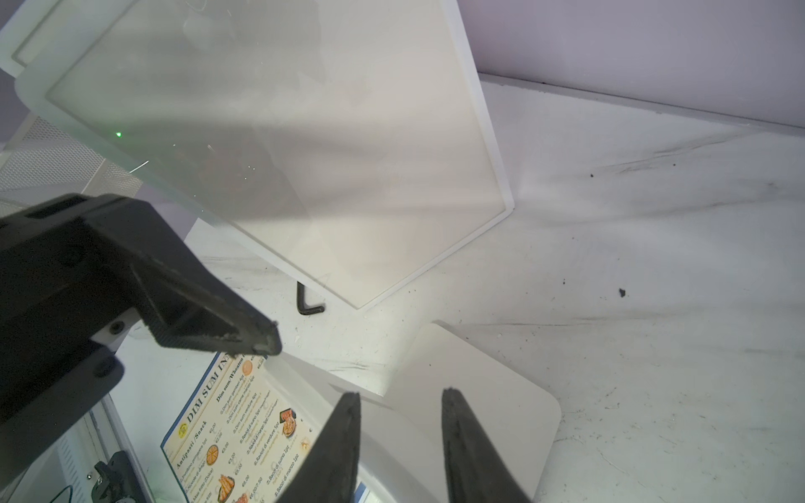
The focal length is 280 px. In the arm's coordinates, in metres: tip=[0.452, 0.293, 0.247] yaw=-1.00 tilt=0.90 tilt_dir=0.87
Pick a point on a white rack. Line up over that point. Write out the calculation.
White rack: pixel (488, 391)
Going straight down, the gripper lands at: (475, 381)
Offset right in the image ≈ 0.012 m
Offset up in the image ≈ -0.009 m
Image right, in the arm's axes = (cos(yaw), sin(yaw)) = (cos(-1.00), sin(-1.00)) = (0.540, -0.841)
Image up, in the arm's axes = (-sin(yaw), cos(yaw)) = (0.841, 0.540)
Move = offset right * image right + offset up * image up = 0.012 * (0.540, -0.841) + (-0.009) * (0.841, 0.540) = (-0.001, -0.015) m
Target = tip + move = (0.452, 0.293) + (-0.001, -0.015) = (0.451, 0.278) m
Length of the move = sqrt((-0.001)^2 + (-0.015)^2) = 0.015 m
Lined up before the move (within 0.02 m)? 0.015 < 0.02, so yes
